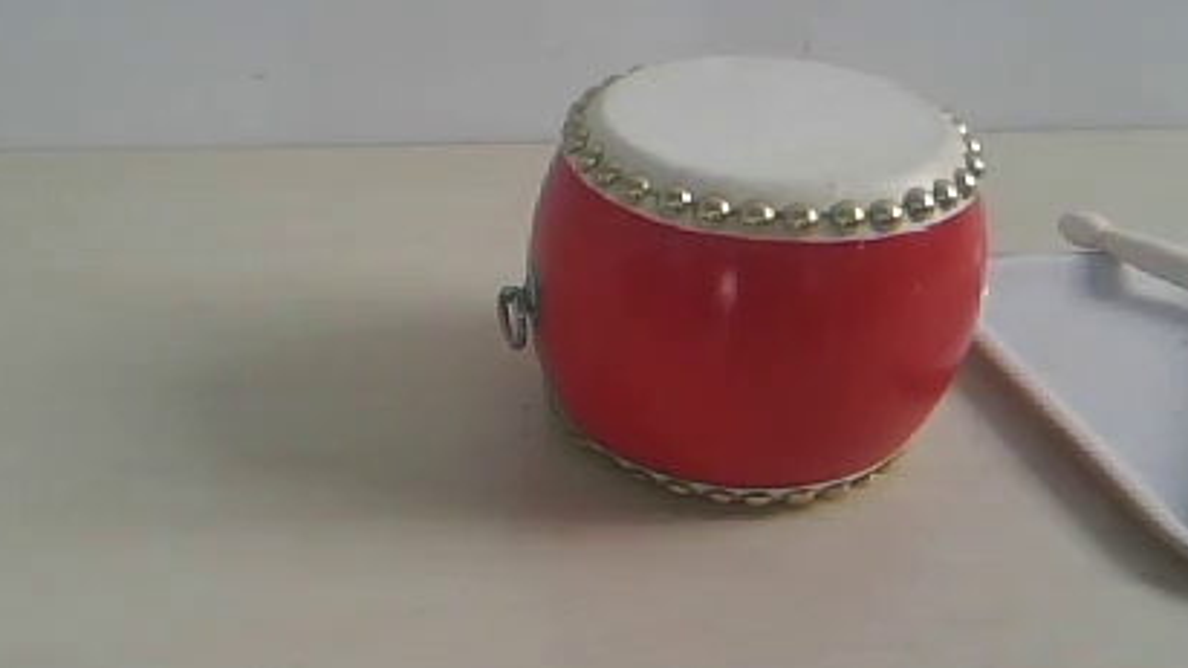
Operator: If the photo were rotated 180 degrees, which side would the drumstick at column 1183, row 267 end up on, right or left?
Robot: Left
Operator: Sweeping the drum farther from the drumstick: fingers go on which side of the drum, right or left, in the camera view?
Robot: Right
